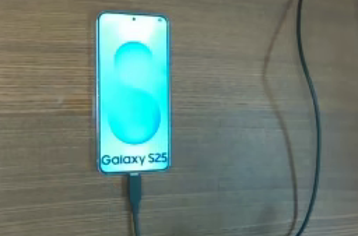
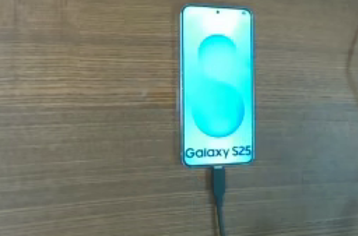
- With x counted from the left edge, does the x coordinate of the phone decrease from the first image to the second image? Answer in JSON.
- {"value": "no"}
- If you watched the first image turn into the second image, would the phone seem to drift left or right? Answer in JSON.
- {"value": "right"}
